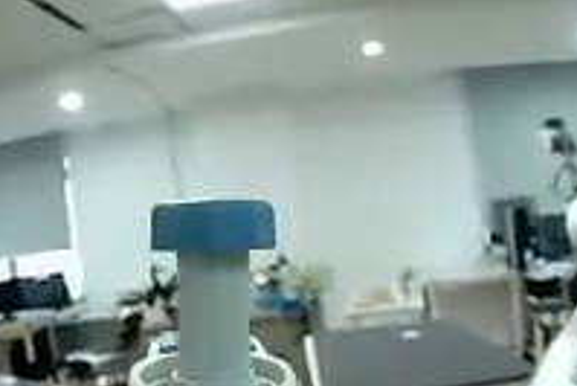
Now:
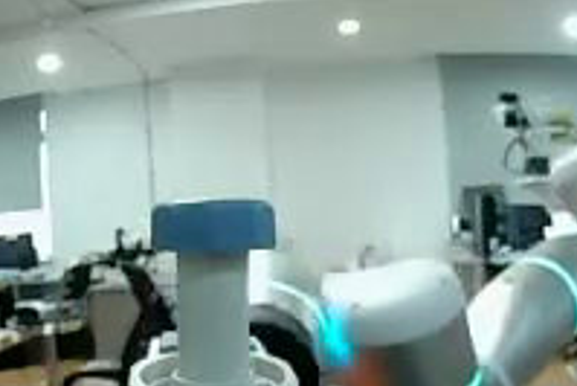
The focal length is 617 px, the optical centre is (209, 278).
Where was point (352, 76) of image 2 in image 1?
[376, 98]
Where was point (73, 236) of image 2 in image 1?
[105, 274]
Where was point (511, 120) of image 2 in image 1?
[558, 146]
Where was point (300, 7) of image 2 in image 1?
[322, 32]
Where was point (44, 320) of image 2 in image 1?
[98, 373]
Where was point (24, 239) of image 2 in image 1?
[55, 279]
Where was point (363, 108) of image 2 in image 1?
[389, 128]
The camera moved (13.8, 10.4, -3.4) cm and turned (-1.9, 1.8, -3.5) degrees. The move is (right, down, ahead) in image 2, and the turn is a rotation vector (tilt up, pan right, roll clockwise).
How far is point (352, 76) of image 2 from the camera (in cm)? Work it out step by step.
Match in image 1: (376, 98)
Lens distortion: too large to triangulate
Depth by eye ≈ 511.6 cm
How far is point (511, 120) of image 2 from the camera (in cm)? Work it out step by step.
Match in image 1: (558, 146)
Lens distortion: too large to triangulate
Depth by eye ≈ 204.1 cm
